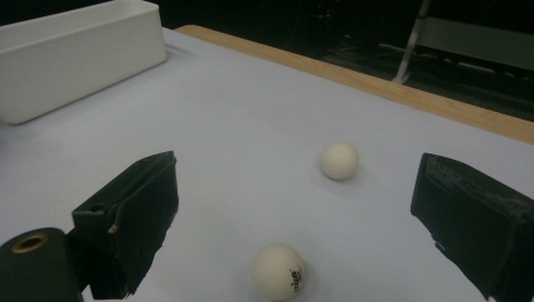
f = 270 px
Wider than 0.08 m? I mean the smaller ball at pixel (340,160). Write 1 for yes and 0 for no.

0

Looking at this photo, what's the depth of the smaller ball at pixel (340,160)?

about 27.7 cm

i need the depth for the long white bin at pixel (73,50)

about 37.8 cm

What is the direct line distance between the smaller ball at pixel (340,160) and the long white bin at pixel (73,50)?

about 38.8 cm

